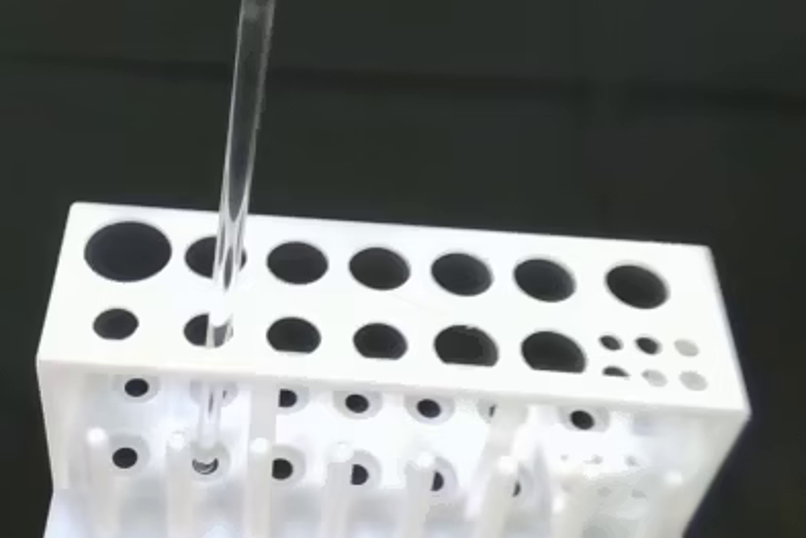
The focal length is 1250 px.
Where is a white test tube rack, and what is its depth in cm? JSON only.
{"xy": [381, 412], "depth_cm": 49.0}
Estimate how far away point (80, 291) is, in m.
0.420
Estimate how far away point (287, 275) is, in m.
0.443
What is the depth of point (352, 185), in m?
0.582
